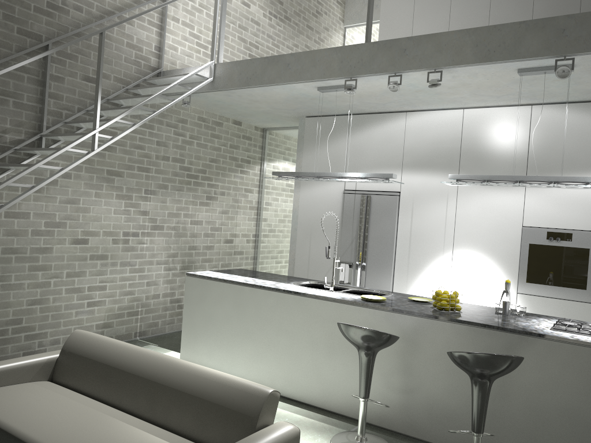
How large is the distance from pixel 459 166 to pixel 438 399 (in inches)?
110

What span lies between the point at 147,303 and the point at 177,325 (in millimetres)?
636

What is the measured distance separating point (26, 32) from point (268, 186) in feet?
13.0

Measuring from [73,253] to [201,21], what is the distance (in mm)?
3470

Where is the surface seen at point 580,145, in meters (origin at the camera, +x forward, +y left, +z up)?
(5.05, -2.82, 0.75)

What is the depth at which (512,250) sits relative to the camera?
5.38 metres

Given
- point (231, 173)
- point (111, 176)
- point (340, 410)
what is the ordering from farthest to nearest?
point (231, 173)
point (111, 176)
point (340, 410)

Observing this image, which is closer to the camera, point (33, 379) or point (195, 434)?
point (195, 434)

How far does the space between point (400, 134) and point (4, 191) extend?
4.27m

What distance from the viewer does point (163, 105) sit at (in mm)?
6369

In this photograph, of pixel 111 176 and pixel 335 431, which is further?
pixel 111 176

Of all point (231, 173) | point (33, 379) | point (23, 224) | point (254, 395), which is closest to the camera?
point (254, 395)

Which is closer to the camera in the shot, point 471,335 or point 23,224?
point 471,335

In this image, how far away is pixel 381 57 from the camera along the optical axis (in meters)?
4.64

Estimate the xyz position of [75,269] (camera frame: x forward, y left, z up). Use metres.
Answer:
(5.52, 2.37, -0.52)

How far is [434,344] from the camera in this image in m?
3.89

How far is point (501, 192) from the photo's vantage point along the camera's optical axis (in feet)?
17.9

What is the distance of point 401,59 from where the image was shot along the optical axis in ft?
14.9

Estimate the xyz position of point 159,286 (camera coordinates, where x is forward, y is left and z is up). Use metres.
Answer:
(6.51, 1.73, -0.83)

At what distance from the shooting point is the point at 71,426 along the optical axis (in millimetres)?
2793

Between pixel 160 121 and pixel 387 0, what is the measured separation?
4.62 metres

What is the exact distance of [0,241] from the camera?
15.9 ft

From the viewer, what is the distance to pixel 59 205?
5311 millimetres
